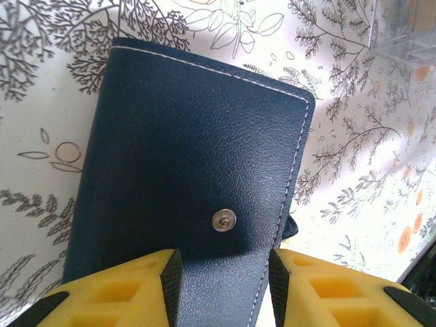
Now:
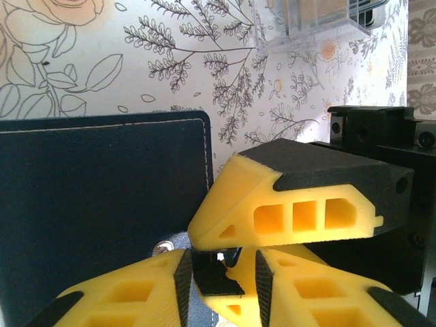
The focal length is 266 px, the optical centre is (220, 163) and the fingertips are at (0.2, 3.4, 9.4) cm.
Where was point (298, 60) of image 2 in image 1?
[395, 71]
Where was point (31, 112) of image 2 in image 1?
[224, 35]
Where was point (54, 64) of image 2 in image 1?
[245, 6]
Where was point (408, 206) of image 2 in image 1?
out of view
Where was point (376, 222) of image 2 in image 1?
out of view
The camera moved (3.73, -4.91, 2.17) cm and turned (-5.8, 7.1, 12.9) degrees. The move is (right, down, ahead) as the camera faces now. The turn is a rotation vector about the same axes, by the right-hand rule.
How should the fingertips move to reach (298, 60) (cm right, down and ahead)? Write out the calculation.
Match in image 1: (395, 71)
Lens distortion: small
Corrected for the turn = (395, 71) rotated by (5.8, -7.1, -12.9) degrees = (331, 14)
Disparity in y = 14 − 60 = -46 px
Pixels from centre = 14 − 163 = -149 px
Depth = (focal length × move down − pixels from centre × move ahead) ÷ disparity = (266 × (-4.91) − (-149) × 2.17) ÷ (-46) = (-1306.06 − (-323.33)) ÷ (-46) = -982.73 ÷ (-46) = 21.4 cm
Right of the camera = (x − centre x) × depth ÷ focal length = (298 − 220) × 21.4 ÷ 266 = 6.3 cm
Down from the camera = (y − centre y) × depth ÷ focal length = (60 − 163) × 21.4 ÷ 266 = -8.3 cm
From the fingertips = (right, down, depth) − fingertips = (6.3, -8.3, 21.4) − (0.2, 3.4, 9.4) = (6.1, -11.7, 12.0) cm
Would closing now pinch that exact spot? no
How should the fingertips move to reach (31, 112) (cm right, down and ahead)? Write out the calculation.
Match in image 1: (224, 35)
Lens distortion: small
Corrected for the turn = (224, 35) rotated by (5.8, -7.1, -12.9) degrees = (156, 5)
Disparity in x = 156 − 31 = 125 px
Pixels from centre = 156 − 220 = -64 px
Depth = (focal length × move right − pixels from centre × move ahead) ÷ disparity = (266 × 3.73 − (-64) × 2.17) ÷ 125 = (992.18 − (-138.88)) ÷ 125 = 1131.06 ÷ 125 = 9.0 cm
Right of the camera = (x − centre x) × depth ÷ focal length = (31 − 220) × 9.0 ÷ 266 = -6.4 cm
Down from the camera = (y − centre y) × depth ÷ focal length = (112 − 163) × 9.0 ÷ 266 = -1.7 cm
From the fingertips = (right, down, depth) − fingertips = (-6.4, -1.7, 9.0) − (0.2, 3.4, 9.4) = (-6.6, -5.1, -0.4) cm
Would closing now pinch that exact spot? no
